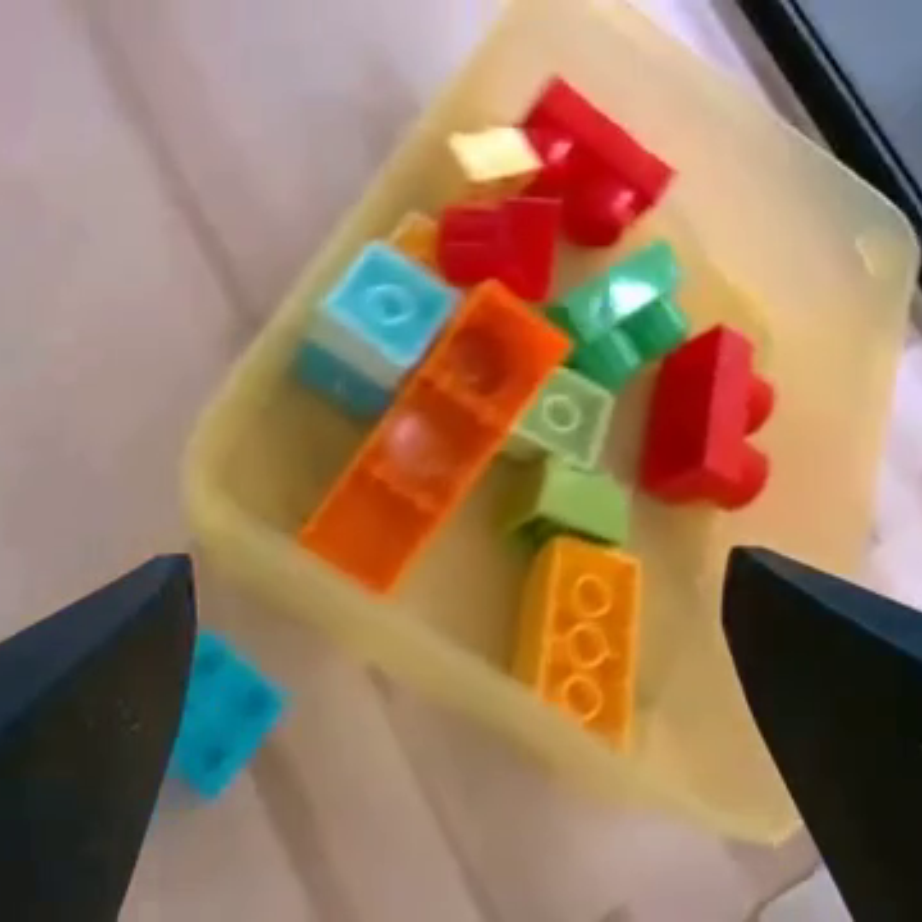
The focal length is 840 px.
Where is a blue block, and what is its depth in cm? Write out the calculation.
Position in the image: (218, 710)
Opposite edges: (213, 798), (243, 655)
Size in the image = √((243 − 213)² + (798 − 655)²) = 146 px
Actual size ≈ 3.6 cm
Distance = focal length × actual size / size in the image = 840 × 3.6 / 146 = 20.7 cm
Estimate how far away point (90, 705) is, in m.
0.076
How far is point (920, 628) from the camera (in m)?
0.080
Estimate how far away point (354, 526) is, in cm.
24.2
